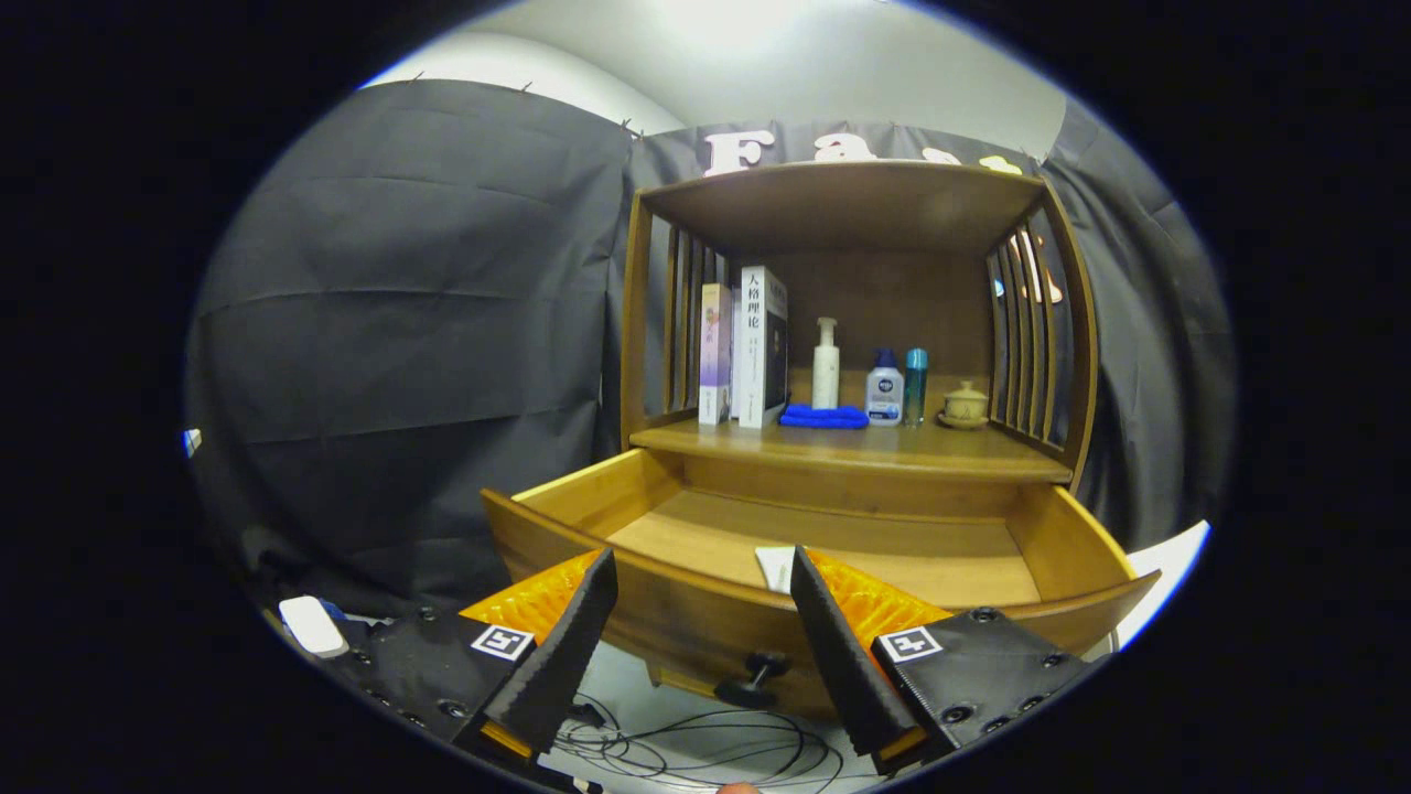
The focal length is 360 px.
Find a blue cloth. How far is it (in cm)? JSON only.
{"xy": [824, 417], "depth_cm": 51.6}
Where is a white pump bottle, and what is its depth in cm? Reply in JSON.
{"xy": [826, 364], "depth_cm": 56.7}
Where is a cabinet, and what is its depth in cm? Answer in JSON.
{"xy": [849, 210], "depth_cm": 43.3}
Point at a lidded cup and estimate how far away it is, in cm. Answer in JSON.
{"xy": [966, 407], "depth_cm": 47.0}
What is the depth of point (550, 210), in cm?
87.9
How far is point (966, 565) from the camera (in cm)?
28.1
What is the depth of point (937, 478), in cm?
30.2
